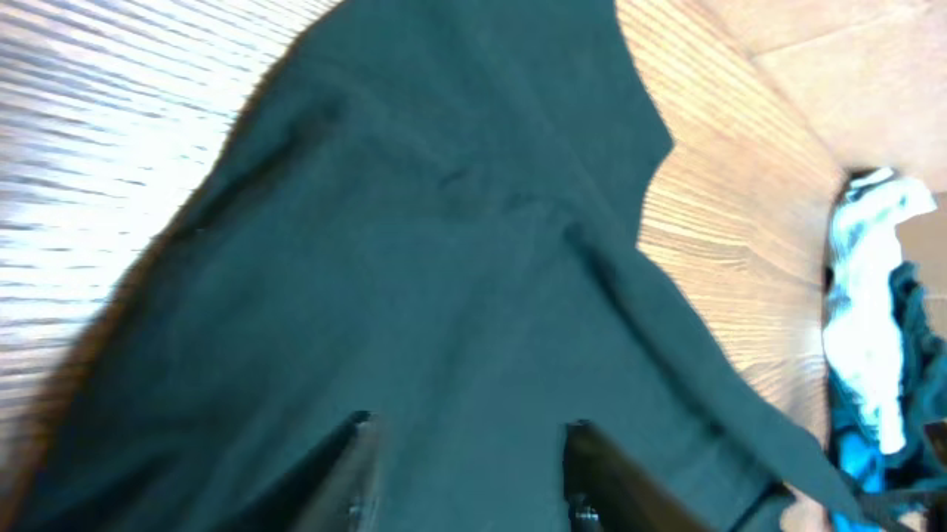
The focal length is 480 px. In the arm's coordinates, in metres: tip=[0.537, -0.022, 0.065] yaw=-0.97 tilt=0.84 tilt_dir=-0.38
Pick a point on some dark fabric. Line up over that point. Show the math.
Dark fabric: at (403, 275)
Spot straight below the gripper: (314, 371)
Error right in the image ~ 0.031 m
Error up in the image ~ 0.028 m
Image right, in the arm's axes = (cos(yaw), sin(yaw)) = (cos(-0.97), sin(-0.97)) = (0.565, -0.825)
Image up, in the arm's axes = (-sin(yaw), cos(yaw)) = (0.825, 0.565)
Move = error right * image right + error up * image up = 0.031 * (0.565, -0.825) + 0.028 * (0.825, 0.565) = (0.041, -0.010) m
Target = tip + move = (0.537, -0.022) + (0.041, -0.010) = (0.578, -0.032) m
Distance to move = sqrt(0.041**2 + (-0.010)**2) = 0.042 m
Lined up before the move (within 0.02 m)? 0.042 >= 0.02, so no
